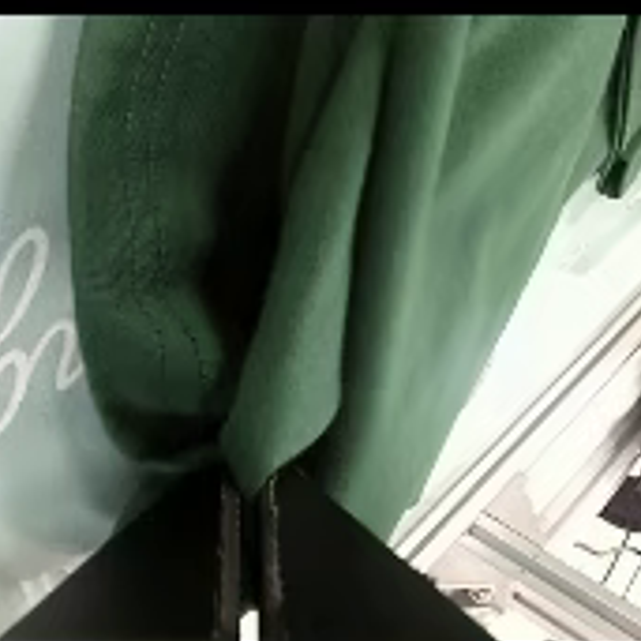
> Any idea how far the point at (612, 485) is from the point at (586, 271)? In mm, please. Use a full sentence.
distance from the point at (612, 485) to the point at (586, 271) is roughly 215 mm
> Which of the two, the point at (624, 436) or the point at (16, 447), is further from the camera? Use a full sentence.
Seen from the camera, of the point at (624, 436) and the point at (16, 447) the further one is the point at (624, 436).
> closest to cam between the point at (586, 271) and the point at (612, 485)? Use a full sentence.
Measured from the camera, the closer of the point at (586, 271) and the point at (612, 485) is the point at (586, 271).
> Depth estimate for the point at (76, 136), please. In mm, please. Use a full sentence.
The point at (76, 136) appears at a camera distance of 152 mm.
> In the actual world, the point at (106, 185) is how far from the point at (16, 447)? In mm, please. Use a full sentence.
The vector from the point at (106, 185) to the point at (16, 447) has a length of 57 mm.
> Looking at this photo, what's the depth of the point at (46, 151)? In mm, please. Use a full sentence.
In camera coordinates, the point at (46, 151) has a depth of 154 mm.
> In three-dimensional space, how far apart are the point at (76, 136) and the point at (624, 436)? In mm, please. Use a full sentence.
Measured in 3D, the distance from the point at (76, 136) to the point at (624, 436) is 484 mm.
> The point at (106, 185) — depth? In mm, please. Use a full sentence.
The point at (106, 185) has a depth from the camera of 160 mm.
